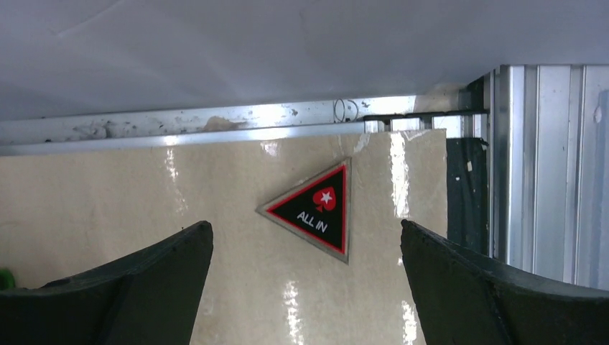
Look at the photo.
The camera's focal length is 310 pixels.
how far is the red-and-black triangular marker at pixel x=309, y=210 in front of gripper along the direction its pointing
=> approximately 1.5 in
